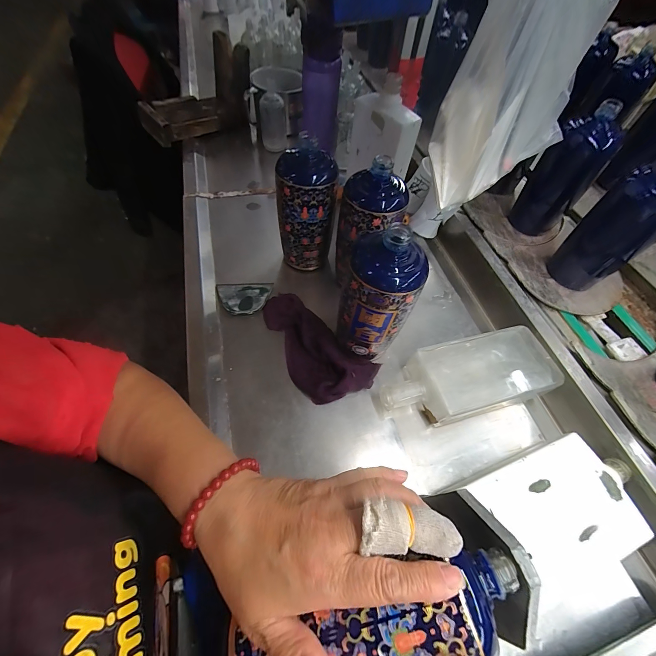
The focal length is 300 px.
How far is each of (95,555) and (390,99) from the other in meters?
0.598

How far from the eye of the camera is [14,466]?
0.185 metres

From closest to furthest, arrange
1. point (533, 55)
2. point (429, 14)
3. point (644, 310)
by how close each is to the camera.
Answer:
point (533, 55)
point (429, 14)
point (644, 310)

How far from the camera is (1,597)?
0.152 metres

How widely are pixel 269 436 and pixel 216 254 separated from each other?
363mm

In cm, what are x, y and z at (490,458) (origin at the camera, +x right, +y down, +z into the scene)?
(19.3, 15.5, 35.7)

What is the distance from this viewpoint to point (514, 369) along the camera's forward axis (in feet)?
1.216

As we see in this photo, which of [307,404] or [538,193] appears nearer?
[307,404]

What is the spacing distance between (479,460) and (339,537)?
250 millimetres

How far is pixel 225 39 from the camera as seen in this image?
0.650 metres

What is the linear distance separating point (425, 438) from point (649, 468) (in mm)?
237

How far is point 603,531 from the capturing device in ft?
0.940

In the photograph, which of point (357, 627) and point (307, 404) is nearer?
point (357, 627)

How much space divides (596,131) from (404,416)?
473mm

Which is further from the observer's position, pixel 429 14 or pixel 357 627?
pixel 429 14

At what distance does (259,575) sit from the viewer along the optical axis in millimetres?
173

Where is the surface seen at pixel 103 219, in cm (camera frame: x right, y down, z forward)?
(-99.0, -48.0, 132.3)

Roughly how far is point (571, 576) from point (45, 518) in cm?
41.2

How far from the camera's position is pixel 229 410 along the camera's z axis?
14.38 inches

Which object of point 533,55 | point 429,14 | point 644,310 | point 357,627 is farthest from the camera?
point 644,310

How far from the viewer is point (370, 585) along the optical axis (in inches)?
6.42

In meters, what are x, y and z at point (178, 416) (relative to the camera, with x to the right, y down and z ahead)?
(-0.133, 0.078, 0.266)

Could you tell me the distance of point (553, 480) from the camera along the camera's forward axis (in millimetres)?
306
